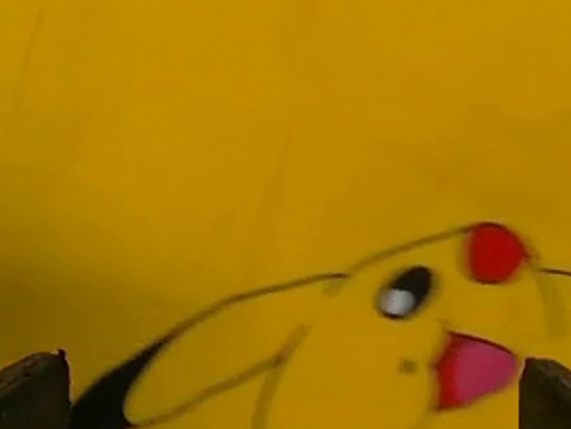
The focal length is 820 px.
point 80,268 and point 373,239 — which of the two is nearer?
point 80,268

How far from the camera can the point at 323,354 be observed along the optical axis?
31.2 centimetres

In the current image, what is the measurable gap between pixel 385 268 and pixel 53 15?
0.489ft

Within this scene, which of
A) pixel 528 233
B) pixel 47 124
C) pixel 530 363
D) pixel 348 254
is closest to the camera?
pixel 530 363

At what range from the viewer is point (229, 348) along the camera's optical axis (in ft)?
0.966

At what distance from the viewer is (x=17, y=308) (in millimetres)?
260

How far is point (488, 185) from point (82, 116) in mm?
160

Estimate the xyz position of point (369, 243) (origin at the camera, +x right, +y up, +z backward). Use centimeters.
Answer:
(3.2, -1.1, -31.0)

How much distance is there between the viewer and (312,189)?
294mm

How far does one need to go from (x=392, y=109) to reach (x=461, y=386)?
0.412 ft

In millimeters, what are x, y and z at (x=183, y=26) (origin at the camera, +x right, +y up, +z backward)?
(-32, 58, -263)

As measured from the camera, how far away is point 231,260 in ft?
0.943

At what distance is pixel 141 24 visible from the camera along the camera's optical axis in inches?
10.12

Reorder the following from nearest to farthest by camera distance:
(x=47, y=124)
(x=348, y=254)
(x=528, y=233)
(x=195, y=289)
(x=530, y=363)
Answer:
(x=530, y=363) → (x=47, y=124) → (x=195, y=289) → (x=348, y=254) → (x=528, y=233)

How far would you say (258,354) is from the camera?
301 mm

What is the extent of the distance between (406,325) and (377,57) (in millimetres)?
106

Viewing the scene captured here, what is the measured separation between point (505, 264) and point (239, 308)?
0.391ft

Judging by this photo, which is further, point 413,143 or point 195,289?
point 413,143

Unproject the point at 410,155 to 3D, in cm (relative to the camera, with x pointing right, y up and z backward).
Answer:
(4.7, 2.2, -30.9)

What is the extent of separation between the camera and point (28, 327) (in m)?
0.263

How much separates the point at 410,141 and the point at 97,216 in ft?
0.387

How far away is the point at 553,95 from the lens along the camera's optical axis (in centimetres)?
33.0
